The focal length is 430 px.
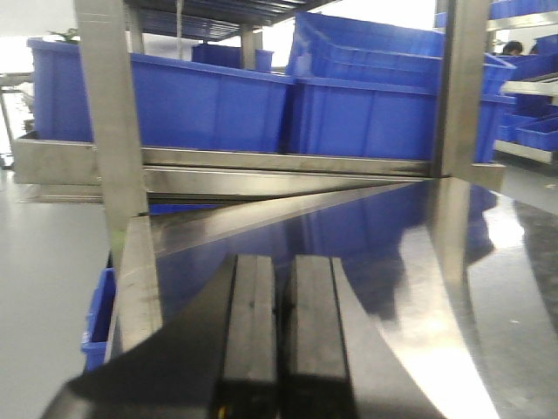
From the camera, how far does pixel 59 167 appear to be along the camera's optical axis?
2.177ft

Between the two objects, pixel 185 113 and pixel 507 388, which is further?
pixel 185 113

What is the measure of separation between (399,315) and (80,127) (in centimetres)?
59.0

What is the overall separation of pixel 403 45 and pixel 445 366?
0.996 m

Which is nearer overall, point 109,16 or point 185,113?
point 109,16

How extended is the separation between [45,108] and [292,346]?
749 millimetres

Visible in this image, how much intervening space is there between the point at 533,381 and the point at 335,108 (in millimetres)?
580

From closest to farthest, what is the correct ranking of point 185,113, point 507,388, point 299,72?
1. point 507,388
2. point 185,113
3. point 299,72

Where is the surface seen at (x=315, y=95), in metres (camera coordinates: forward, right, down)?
(0.794, 0.082, -0.171)

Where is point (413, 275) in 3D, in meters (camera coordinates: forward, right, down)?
(0.461, 0.152, 0.091)

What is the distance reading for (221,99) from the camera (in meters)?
0.795

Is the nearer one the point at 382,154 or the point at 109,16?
the point at 109,16

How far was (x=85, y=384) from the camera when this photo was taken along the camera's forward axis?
61 mm

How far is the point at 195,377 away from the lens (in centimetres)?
6.6

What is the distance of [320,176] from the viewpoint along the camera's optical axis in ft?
2.524

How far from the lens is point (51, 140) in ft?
2.367

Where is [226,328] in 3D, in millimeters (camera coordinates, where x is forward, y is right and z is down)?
(83, -8, 27)

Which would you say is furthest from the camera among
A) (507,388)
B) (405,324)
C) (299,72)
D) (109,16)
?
(299,72)

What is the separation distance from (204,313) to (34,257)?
2.129 meters

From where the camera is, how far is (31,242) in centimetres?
208.5

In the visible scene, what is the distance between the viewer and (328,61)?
2.606ft

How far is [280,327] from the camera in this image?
3.51 inches

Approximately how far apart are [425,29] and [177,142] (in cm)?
71.4
